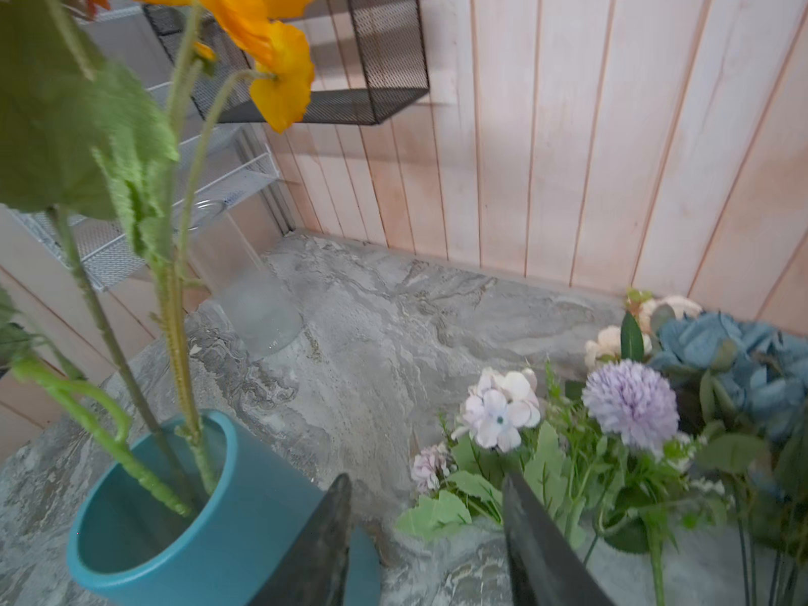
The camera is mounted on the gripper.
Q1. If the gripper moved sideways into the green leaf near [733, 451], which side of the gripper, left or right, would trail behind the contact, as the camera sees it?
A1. left

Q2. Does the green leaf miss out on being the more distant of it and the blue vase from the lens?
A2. no

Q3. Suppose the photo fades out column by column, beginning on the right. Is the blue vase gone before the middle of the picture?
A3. no

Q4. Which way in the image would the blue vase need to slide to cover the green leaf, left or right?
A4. right

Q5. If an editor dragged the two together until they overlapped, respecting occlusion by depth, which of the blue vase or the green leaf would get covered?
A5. the green leaf

